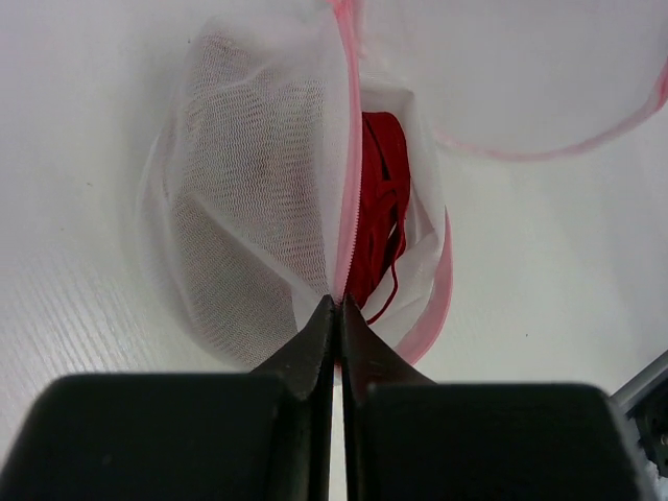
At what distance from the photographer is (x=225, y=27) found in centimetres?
23.3

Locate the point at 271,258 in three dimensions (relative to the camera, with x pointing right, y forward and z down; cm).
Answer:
(-2.8, 17.0, 0.2)

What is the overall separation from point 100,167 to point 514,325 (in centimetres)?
29.9

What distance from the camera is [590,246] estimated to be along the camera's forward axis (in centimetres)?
35.8

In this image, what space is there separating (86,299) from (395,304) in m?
0.163

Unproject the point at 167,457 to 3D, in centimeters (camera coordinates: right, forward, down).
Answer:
(-1.3, 3.1, 1.6)

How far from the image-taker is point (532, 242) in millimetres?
331

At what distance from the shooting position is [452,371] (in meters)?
0.293

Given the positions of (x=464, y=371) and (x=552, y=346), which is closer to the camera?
(x=464, y=371)

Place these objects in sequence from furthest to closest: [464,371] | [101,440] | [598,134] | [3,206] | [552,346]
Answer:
[598,134] > [552,346] > [464,371] > [3,206] > [101,440]

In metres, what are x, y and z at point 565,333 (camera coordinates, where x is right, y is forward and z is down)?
(0.189, 0.340, 0.068)

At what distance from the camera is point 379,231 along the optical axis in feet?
0.676

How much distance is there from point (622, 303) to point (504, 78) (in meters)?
0.230

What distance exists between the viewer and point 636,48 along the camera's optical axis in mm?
401

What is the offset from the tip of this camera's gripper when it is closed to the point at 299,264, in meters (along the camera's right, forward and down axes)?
(-0.014, 0.011, -0.014)

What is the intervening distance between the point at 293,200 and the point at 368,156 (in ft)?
0.186

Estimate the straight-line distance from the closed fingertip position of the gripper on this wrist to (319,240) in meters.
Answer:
0.024

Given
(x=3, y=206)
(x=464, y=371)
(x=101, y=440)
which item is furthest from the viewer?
(x=464, y=371)

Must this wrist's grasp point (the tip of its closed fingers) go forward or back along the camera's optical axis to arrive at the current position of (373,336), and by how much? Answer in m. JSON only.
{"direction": "back", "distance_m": 0.045}

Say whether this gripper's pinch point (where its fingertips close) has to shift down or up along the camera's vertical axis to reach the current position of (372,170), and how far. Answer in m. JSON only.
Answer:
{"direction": "up", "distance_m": 0.058}

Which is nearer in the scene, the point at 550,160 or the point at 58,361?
the point at 58,361

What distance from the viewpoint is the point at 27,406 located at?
195 millimetres

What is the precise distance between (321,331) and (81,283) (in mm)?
161

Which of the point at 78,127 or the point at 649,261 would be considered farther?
the point at 649,261

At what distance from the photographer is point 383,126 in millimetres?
210

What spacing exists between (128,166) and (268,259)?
107mm

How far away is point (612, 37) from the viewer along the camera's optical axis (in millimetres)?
386
